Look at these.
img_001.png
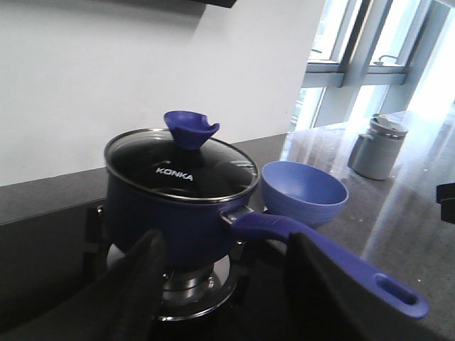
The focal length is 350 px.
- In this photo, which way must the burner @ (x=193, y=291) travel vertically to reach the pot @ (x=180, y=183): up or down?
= up
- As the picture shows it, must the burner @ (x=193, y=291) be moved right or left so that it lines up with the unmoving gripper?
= right
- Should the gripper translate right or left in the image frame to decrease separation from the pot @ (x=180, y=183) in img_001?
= left
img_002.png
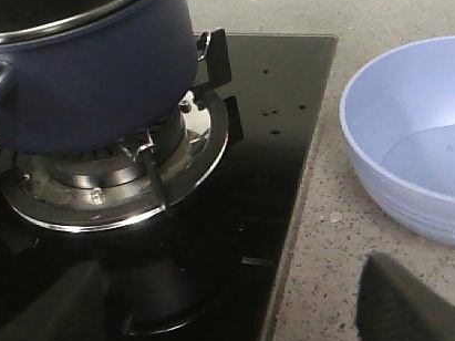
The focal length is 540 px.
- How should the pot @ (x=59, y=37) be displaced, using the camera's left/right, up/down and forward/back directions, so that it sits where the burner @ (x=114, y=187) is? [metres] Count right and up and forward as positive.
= (0.005, -0.084, 0.099)
